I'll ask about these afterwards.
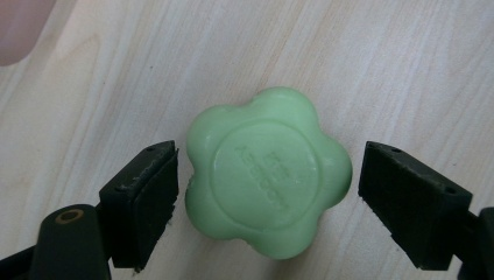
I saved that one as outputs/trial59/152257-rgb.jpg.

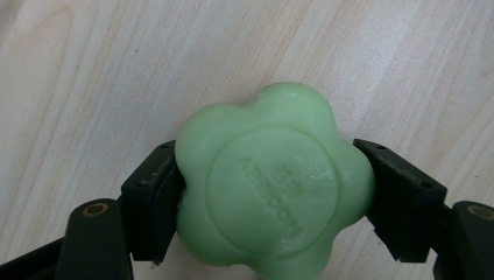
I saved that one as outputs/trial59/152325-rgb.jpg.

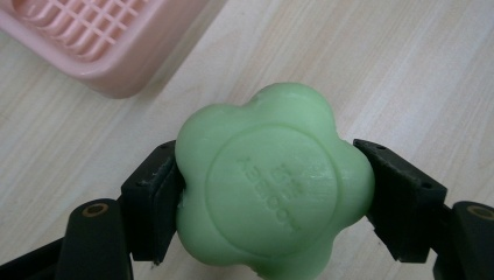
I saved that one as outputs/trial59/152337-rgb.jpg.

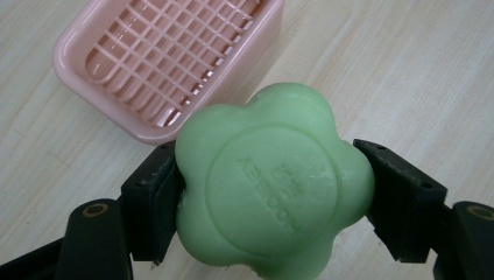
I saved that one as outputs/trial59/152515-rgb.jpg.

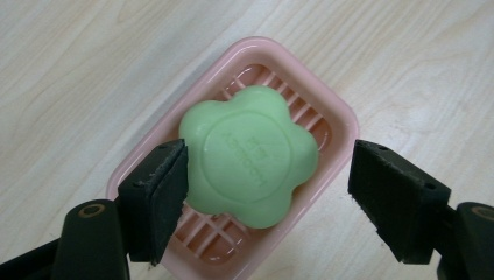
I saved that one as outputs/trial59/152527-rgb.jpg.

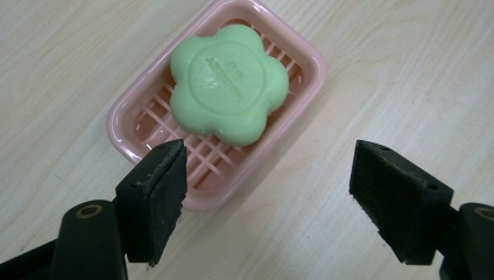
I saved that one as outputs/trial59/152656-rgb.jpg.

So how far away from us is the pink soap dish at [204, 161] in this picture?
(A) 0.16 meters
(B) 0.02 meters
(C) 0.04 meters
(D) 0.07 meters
A
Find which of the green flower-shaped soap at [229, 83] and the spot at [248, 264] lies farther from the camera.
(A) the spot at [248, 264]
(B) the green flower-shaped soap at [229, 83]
A
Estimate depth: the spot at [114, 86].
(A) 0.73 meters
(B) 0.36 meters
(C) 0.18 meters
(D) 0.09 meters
C
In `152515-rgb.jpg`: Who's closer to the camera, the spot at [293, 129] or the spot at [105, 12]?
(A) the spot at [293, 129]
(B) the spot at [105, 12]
A
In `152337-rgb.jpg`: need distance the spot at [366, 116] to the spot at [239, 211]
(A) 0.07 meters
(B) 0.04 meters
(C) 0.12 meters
C
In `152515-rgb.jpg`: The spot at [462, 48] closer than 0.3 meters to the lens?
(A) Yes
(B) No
A
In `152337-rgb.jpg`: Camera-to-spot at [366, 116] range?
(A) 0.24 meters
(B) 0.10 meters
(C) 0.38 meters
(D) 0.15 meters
D
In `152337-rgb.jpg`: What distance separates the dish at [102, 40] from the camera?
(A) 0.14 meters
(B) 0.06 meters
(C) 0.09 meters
A
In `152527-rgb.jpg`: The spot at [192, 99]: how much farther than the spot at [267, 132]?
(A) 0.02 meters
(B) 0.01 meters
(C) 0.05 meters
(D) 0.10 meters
A
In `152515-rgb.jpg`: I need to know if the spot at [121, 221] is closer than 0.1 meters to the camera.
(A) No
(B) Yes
B
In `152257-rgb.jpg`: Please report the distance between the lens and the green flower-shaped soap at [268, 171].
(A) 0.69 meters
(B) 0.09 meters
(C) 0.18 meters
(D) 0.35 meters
B
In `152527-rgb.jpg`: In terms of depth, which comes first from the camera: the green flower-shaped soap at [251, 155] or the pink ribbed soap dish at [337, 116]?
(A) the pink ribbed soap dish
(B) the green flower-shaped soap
B
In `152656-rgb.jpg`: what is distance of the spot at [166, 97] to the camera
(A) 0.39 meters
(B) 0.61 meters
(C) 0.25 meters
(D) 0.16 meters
D
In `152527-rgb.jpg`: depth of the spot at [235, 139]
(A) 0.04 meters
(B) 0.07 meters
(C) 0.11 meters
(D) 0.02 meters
C
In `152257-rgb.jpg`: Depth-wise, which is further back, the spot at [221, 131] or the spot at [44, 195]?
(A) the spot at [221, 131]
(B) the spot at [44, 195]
B
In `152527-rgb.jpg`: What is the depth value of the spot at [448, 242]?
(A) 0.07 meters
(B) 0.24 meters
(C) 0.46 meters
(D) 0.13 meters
A
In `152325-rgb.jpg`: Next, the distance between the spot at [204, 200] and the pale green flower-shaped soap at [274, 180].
0.02 meters
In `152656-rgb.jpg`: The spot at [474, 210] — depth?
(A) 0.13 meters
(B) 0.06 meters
B
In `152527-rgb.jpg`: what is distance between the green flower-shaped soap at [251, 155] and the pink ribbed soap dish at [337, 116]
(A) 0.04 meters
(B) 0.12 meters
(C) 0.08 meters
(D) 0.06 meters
D
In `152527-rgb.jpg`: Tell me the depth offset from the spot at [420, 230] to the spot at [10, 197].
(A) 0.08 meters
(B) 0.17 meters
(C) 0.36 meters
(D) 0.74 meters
A
